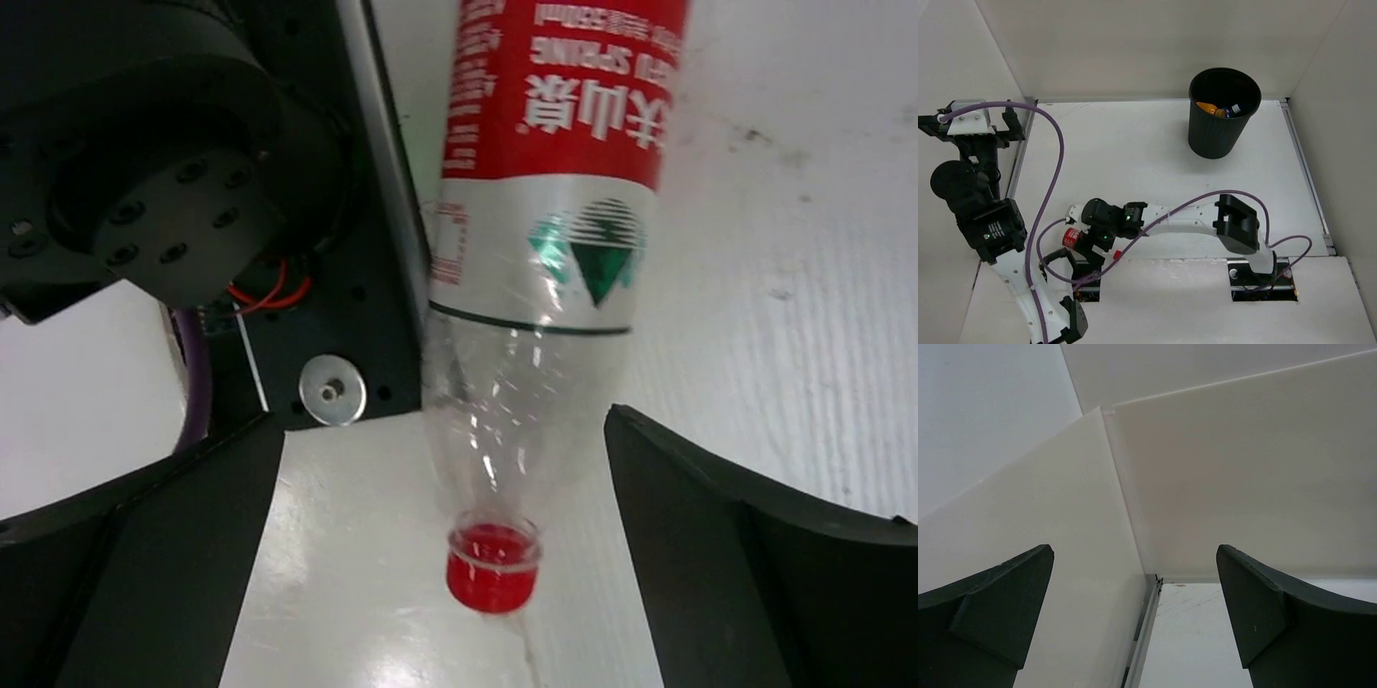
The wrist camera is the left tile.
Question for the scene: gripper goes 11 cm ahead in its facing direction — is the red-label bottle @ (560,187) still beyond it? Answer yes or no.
no

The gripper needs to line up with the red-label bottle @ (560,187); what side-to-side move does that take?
right: 3.1 cm

